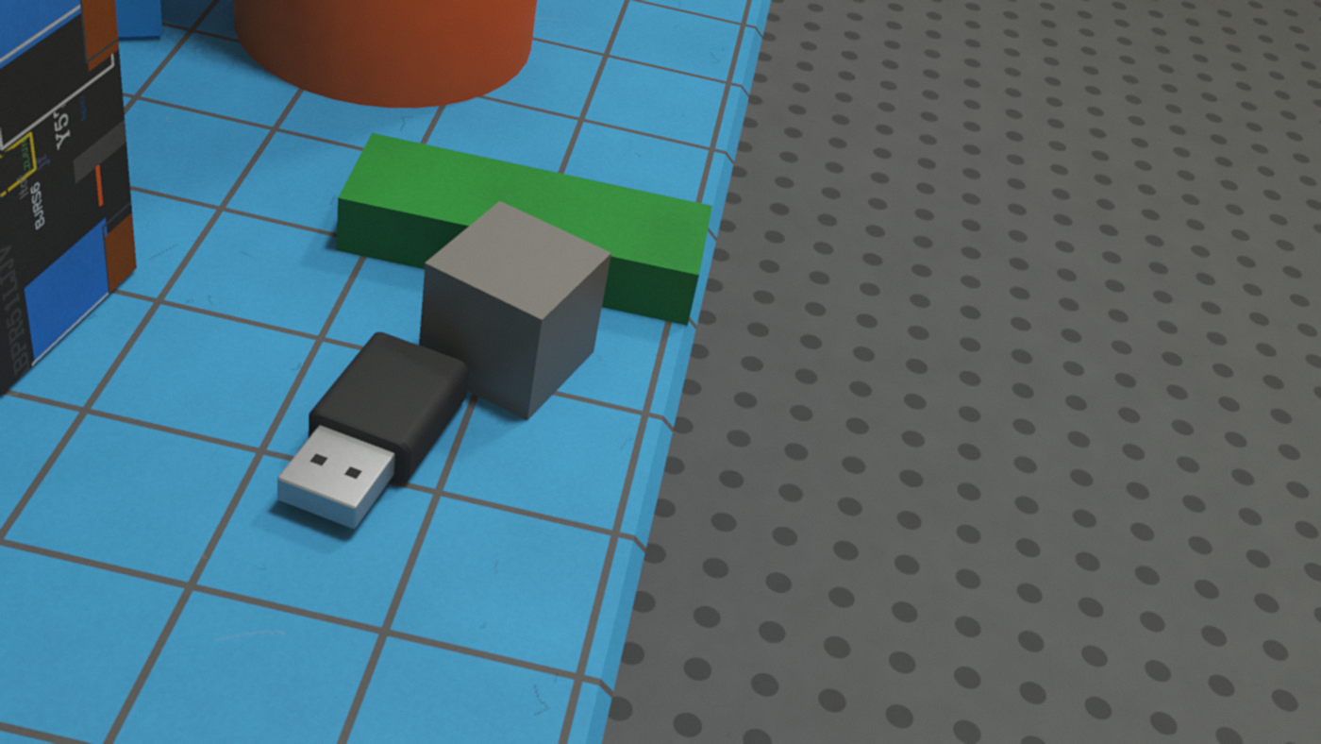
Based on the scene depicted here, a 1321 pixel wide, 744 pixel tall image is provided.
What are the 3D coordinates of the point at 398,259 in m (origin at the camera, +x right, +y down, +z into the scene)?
(-0.044, -0.019, 0.257)

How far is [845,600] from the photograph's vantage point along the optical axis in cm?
133.8

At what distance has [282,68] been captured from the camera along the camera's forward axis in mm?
291

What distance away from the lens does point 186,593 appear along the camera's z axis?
200 millimetres

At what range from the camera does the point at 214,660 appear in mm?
193

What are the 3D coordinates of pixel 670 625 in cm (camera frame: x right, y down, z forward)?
(0.8, 21.3, 128.5)

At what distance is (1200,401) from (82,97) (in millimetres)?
1560

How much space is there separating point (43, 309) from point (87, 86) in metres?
0.033

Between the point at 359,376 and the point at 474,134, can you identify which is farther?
the point at 474,134

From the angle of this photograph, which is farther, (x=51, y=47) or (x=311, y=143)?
(x=311, y=143)

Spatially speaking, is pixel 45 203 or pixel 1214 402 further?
pixel 1214 402

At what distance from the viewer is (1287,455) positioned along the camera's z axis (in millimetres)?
1584

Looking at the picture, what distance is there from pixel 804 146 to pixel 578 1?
156.6 cm

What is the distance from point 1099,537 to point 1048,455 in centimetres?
10.9

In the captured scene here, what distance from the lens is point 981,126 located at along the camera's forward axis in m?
1.981

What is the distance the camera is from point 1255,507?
59.68 inches

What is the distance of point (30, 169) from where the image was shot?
0.208m

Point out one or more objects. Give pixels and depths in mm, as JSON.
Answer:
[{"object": "block", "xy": [455, 189], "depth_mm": 257}]
